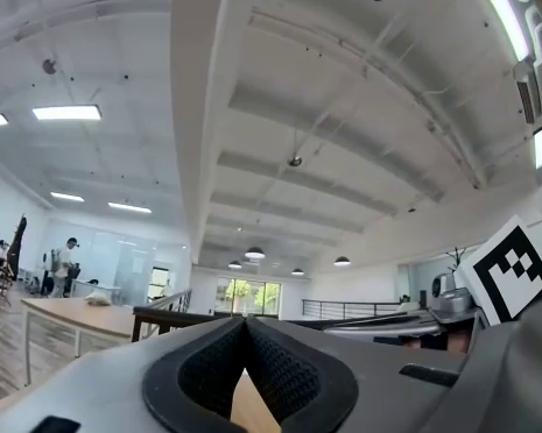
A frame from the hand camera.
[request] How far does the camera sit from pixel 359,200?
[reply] 4823 mm
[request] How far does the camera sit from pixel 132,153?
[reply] 3168 mm
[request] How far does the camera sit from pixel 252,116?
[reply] 2768 mm
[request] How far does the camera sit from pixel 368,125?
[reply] 2727 mm
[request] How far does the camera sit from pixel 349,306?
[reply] 5917 mm
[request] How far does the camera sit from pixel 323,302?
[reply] 6470 mm
